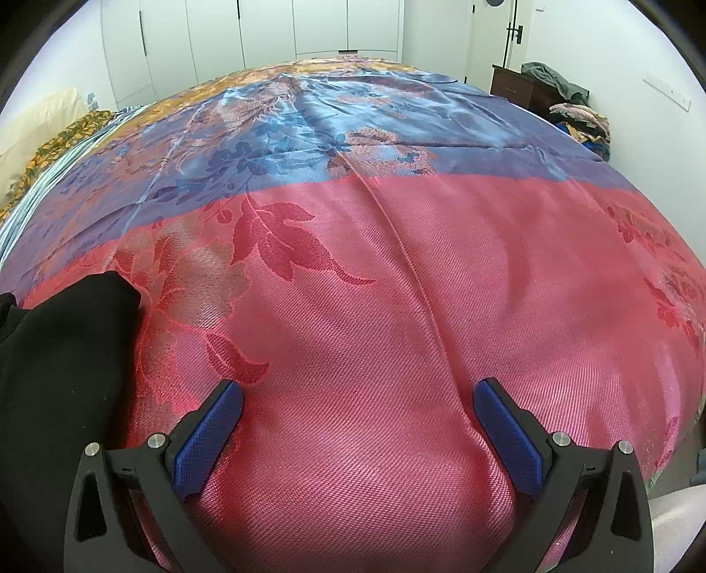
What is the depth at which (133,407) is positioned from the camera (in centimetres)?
9.3

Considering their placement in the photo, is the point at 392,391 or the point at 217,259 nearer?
the point at 392,391

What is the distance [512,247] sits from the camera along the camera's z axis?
138 mm

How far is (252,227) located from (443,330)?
0.124m

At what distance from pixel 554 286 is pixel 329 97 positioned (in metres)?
0.393

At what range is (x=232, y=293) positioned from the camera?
0.128 m

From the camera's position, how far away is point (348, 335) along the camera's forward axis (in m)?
0.111

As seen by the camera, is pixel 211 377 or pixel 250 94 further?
pixel 250 94

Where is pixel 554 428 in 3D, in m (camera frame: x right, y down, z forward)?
(0.083, 0.052, 0.081)

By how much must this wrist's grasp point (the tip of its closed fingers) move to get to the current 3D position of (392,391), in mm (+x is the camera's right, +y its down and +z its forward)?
(14, -3, -31)

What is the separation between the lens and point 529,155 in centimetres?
21.7

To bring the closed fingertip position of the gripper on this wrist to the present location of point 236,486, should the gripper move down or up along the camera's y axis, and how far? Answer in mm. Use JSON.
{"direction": "down", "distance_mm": 30}

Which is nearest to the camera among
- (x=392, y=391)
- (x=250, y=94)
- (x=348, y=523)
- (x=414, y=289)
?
(x=348, y=523)

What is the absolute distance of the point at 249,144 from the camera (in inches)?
9.46

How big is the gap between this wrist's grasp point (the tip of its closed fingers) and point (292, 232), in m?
0.087

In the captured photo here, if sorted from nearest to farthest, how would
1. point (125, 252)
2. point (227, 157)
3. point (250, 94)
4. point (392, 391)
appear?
point (392, 391), point (125, 252), point (227, 157), point (250, 94)

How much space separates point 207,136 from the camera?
28.4 centimetres

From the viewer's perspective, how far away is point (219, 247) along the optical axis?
14.8 cm

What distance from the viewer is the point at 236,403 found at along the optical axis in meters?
0.093

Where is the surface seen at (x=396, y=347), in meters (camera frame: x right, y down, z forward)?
(0.018, 0.018, 0.108)

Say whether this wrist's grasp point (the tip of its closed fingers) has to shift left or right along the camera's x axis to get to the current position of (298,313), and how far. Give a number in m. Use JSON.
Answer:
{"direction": "left", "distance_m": 0.025}

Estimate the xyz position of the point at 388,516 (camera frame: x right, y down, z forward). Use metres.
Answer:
(0.012, 0.071, 0.069)

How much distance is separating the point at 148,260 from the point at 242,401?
0.131 metres

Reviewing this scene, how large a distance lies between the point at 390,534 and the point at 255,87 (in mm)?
736

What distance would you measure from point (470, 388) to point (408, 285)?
54 mm

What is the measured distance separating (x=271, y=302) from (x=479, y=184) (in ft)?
0.557

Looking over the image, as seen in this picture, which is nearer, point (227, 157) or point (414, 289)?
point (414, 289)
